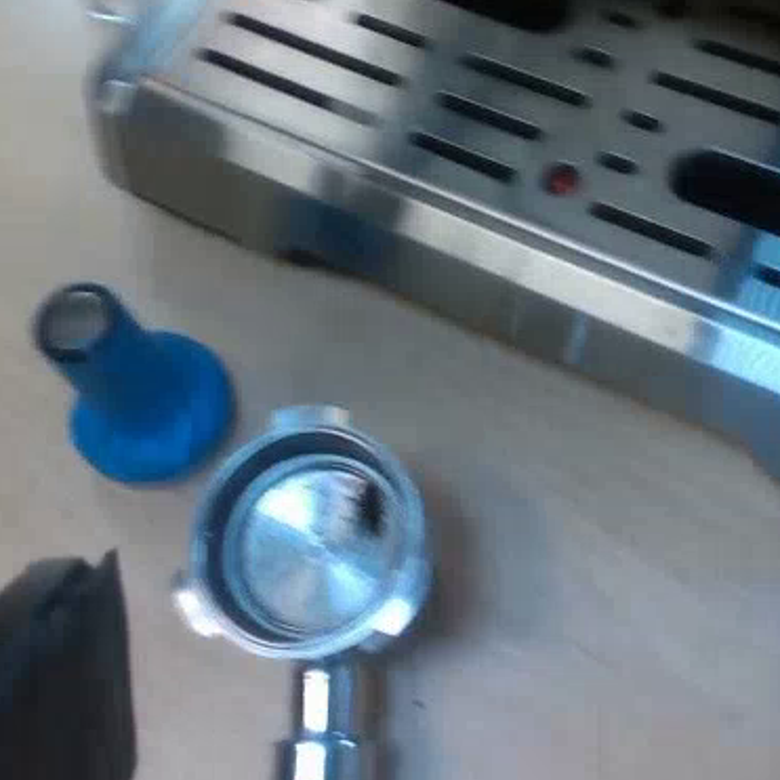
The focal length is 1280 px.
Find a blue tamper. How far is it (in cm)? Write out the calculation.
Location: (133, 394)
Edge pixels: (84, 459), (159, 330)
Apparent size = √((159 - 84)² + (459 - 330)²) = 149 px
Actual size ≈ 4.7 cm
Depth = focal length · actual size / apparent size = 1280 · 4.7 / 149 = 40.4 cm
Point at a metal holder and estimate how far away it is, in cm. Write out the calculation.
Location: (301, 551)
Edge pixels: (182, 575), (405, 636)
Apparent size = √((405 - 182)² + (636 - 575)²) = 231 px
Actual size ≈ 5.7 cm
Depth = focal length · actual size / apparent size = 1280 · 5.7 / 231 = 31.6 cm
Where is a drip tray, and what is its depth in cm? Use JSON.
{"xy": [629, 204], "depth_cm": 35.7}
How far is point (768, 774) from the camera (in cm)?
33.8
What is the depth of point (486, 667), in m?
0.362
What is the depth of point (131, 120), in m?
0.404
